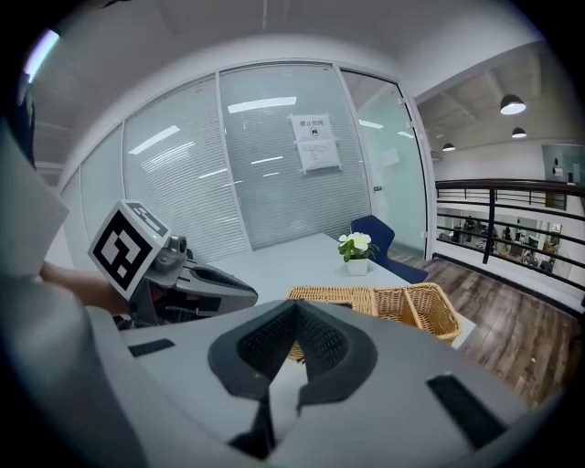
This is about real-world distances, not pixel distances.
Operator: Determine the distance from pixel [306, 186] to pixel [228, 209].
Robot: 60.8 cm.
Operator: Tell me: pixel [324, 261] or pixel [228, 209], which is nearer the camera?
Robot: Pixel [324, 261].
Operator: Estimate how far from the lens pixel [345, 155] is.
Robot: 102.5 cm.
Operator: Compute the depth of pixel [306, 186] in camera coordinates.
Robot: 102.2 cm.
